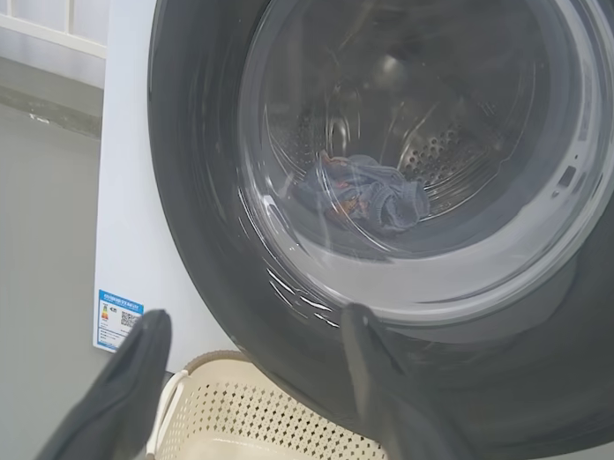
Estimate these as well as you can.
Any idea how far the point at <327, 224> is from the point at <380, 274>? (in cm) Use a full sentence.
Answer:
From the point at <327, 224> to the point at <380, 274> it is 8cm.
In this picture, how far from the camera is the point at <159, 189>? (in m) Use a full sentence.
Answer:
The point at <159, 189> is at a depth of 0.42m.
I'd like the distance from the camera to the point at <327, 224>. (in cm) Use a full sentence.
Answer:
From where the picture was taken, the point at <327, 224> is about 48cm away.
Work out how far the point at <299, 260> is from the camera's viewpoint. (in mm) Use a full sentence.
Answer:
The camera sees the point at <299, 260> at a depth of 448mm.
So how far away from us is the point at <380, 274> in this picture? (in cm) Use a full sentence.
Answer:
The distance from the camera to the point at <380, 274> is 48cm.
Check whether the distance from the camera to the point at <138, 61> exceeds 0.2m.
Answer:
Yes
